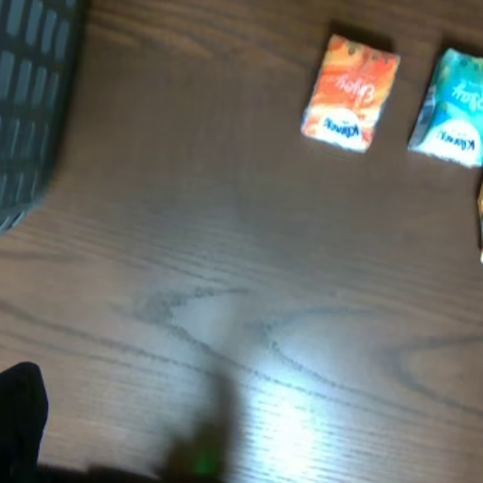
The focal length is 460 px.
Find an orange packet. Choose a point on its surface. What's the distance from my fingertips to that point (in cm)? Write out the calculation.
Where the fingertips would meet: at (258, 392), depth ≈ 9.5 cm
Orange packet: at (359, 70), depth ≈ 32.9 cm
Forward = object depth - fingertip depth = 32.9 - 9.5 = 23.4 cm
Right of the fingertips ≈ 7.0 cm
Down from the fingertips ≈ -14.8 cm
Straight-line distance = sqrt(forward^2 + right^2 + down^2) = sqrt(23.4^2 + 7.0^2 + (-14.8)^2) = 28.6 cm
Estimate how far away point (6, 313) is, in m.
0.400
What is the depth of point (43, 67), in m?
0.300
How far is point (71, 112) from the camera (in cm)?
37.4
